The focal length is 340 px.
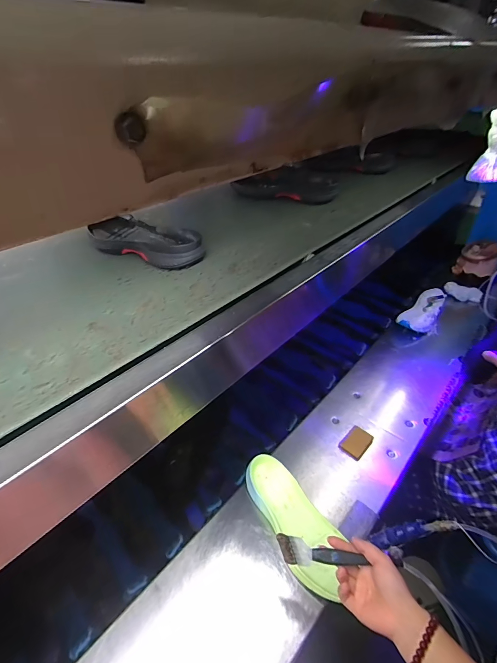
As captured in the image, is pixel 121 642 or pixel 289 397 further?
pixel 289 397

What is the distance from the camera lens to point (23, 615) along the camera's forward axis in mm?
581

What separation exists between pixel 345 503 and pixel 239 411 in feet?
1.142

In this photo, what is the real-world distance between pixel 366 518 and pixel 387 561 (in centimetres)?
22.2

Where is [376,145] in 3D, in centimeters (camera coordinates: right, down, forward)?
(44.3, -64.3, 118.3)

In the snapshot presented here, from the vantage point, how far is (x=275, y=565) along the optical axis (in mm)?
612

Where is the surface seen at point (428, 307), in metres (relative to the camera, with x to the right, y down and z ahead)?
(0.625, -0.082, 1.187)

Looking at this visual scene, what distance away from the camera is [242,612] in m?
0.581

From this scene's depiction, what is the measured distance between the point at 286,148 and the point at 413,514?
1.195m

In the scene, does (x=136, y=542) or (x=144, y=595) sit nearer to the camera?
(x=144, y=595)

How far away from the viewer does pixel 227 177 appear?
0.657 feet

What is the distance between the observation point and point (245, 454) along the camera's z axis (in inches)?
33.68

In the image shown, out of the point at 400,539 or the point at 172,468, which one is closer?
the point at 400,539

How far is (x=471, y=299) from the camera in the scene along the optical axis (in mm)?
1266

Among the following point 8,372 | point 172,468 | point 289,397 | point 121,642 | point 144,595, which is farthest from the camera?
point 289,397

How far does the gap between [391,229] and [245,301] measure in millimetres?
940

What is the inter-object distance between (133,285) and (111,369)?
0.692 feet

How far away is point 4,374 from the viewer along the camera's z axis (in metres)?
0.402

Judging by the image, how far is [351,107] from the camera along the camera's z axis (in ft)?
0.847

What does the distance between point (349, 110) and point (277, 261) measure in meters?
0.363

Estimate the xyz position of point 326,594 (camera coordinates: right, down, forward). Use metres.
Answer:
(0.124, 0.421, 0.546)

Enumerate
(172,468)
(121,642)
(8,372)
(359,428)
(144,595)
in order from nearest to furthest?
(8,372) < (121,642) < (144,595) < (172,468) < (359,428)

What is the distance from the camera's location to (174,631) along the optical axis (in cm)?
55.1
